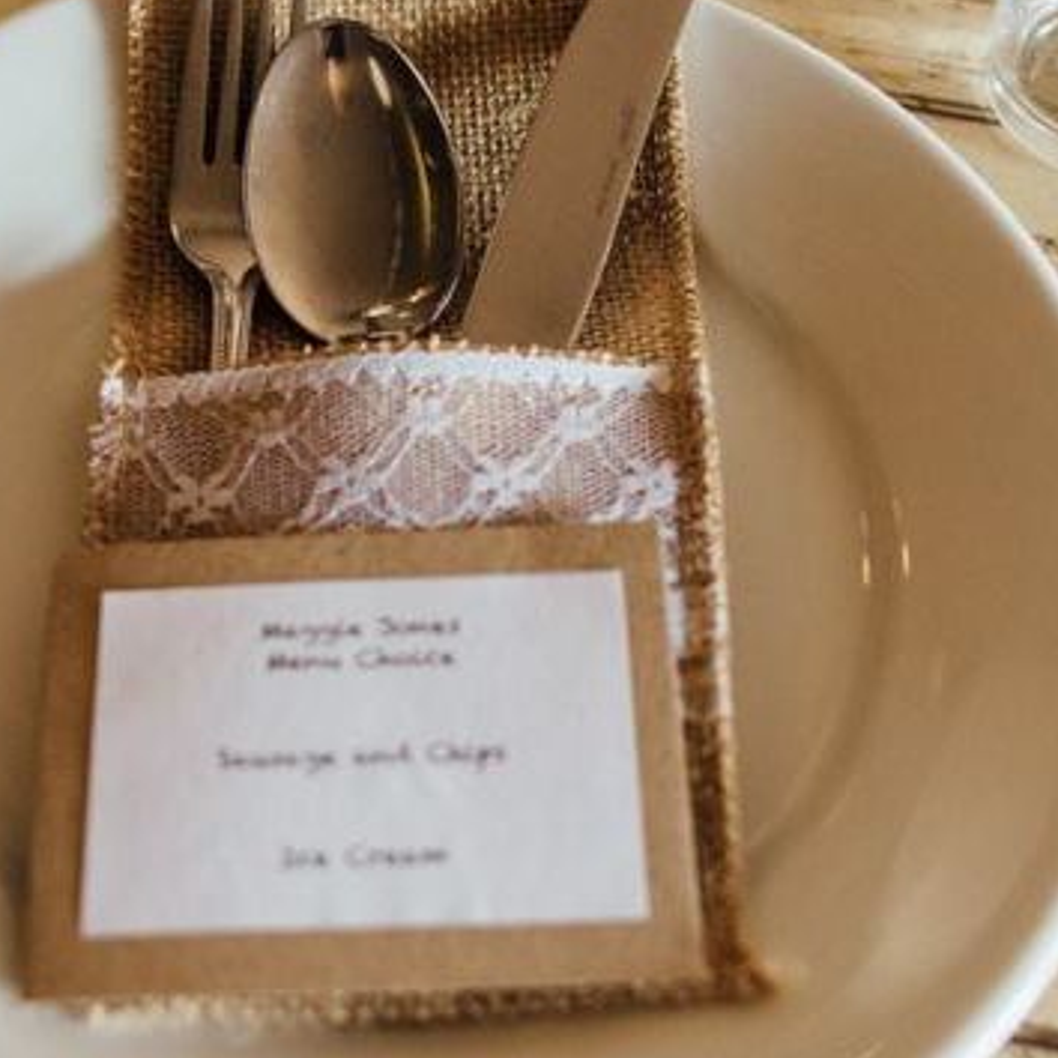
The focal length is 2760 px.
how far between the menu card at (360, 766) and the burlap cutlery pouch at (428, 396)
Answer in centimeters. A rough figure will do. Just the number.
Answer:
6
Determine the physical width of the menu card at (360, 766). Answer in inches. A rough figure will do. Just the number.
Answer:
4
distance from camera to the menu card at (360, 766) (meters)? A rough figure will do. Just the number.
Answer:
0.40
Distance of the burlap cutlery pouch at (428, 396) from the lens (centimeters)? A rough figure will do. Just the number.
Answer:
43
